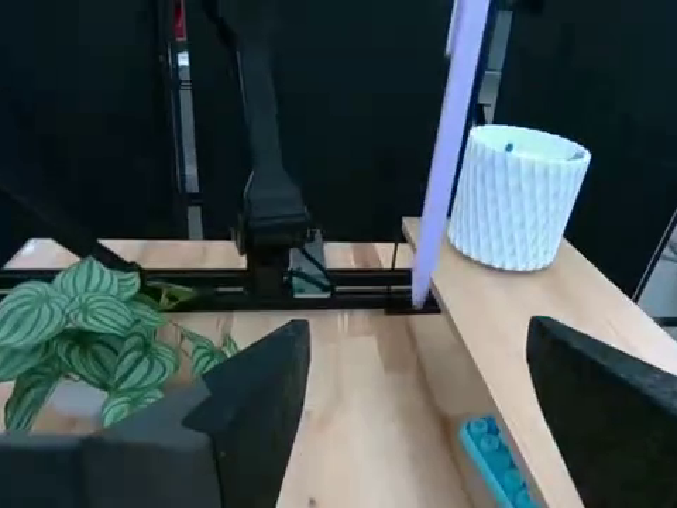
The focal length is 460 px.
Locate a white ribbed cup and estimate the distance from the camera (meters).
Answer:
(518, 198), 0.417 meters

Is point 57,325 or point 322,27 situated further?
point 322,27

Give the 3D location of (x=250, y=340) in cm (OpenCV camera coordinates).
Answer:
(-10.6, 10.6, 56.6)

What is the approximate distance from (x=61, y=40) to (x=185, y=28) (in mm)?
306

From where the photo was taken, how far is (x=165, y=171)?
1390mm

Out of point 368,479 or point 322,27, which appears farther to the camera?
point 322,27

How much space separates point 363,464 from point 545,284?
0.822ft

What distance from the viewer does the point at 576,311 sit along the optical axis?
1.340 feet

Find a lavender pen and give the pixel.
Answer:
(447, 141)

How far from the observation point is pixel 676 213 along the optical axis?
1572mm

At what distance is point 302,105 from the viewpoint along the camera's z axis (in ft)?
4.22

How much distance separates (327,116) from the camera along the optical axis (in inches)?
51.54

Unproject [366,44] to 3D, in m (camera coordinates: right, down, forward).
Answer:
(0.076, -0.562, 1.225)

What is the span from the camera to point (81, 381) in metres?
0.40

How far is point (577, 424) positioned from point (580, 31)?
4.886 ft

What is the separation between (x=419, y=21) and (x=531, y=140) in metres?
0.87

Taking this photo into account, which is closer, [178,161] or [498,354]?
[498,354]

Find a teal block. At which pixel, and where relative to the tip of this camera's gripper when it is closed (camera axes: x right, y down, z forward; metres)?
(498, 459), offset (0.130, 0.171, 0.302)

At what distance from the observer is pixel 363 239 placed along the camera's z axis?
4.942ft

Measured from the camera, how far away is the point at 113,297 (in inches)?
16.44
